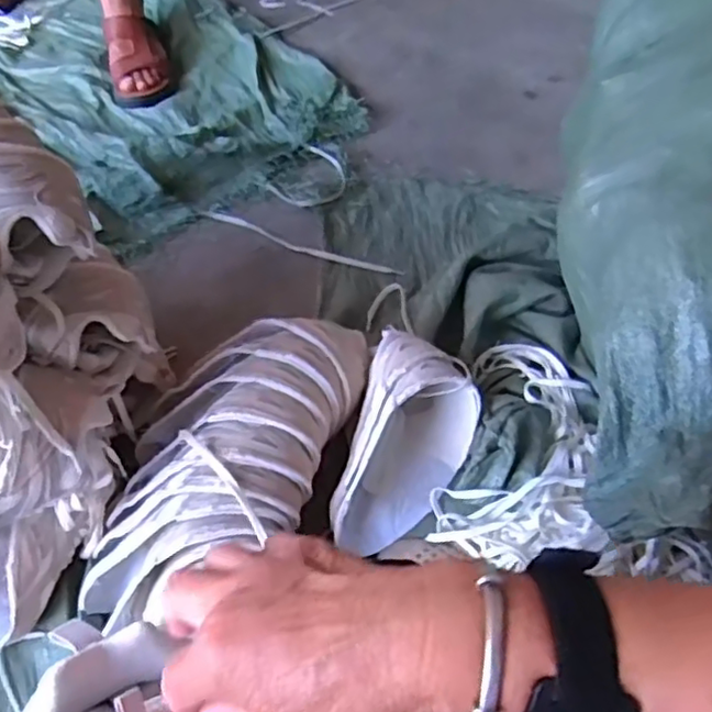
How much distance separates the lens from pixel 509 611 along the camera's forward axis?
0.240 meters

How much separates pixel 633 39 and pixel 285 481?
830mm

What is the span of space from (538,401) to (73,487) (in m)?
0.547

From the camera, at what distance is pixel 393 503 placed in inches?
31.51

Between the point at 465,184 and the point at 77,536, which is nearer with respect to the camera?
the point at 77,536

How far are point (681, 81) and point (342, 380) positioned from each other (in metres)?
0.530

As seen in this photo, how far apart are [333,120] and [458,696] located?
1128 mm

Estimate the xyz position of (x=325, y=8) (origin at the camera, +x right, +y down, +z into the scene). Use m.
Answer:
(-0.064, -0.741, 1.472)

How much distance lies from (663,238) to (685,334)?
9.0 cm

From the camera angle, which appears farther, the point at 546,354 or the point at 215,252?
the point at 215,252

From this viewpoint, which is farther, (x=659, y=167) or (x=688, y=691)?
(x=659, y=167)

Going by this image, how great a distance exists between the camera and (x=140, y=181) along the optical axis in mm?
1072

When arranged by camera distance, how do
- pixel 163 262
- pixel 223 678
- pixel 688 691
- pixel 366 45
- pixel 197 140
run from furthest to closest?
1. pixel 366 45
2. pixel 197 140
3. pixel 163 262
4. pixel 223 678
5. pixel 688 691

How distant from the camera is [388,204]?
112.9 cm

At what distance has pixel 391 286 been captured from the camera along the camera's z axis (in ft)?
3.310

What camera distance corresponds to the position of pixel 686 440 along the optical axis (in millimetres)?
602

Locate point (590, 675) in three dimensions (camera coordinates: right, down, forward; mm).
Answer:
(79, 107, 231)

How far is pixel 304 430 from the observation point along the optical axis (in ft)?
2.452

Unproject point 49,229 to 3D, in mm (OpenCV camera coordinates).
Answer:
(-250, -103, 563)

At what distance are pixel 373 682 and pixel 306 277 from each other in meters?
0.818

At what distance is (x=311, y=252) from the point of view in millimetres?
1060

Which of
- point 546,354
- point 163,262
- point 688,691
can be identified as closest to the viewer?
point 688,691

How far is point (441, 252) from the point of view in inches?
42.71
